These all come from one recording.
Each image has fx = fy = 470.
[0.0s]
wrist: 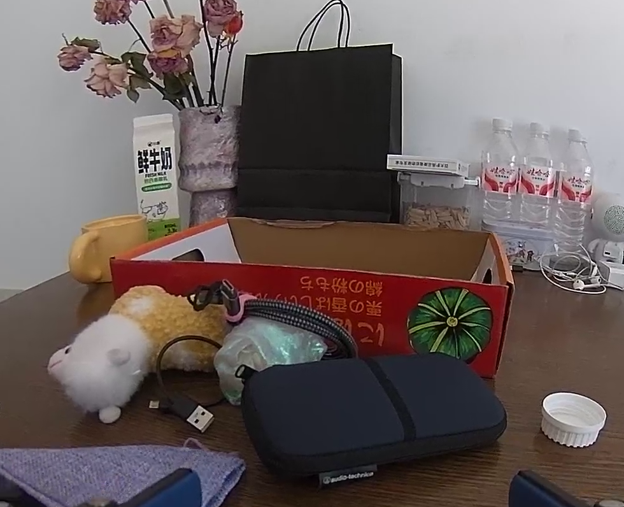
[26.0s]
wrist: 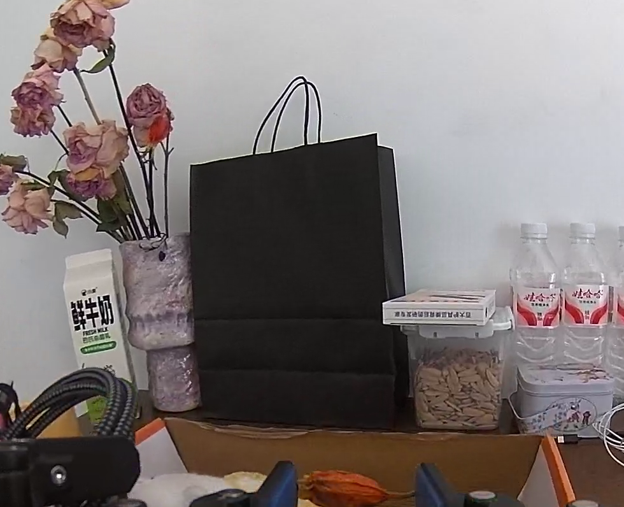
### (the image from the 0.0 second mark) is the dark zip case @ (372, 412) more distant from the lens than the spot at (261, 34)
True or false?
false

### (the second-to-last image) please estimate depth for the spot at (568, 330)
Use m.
Roughly 0.411 m.

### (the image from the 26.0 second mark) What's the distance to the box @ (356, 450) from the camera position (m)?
0.335 m, roughly.

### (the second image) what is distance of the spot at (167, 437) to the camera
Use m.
Around 0.388 m.

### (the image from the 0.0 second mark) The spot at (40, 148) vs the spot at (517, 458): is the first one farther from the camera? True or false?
true

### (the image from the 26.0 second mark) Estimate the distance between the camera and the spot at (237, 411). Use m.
Its depth is about 0.573 m.

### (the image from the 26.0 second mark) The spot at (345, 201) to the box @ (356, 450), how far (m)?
Close to 0.273 m.

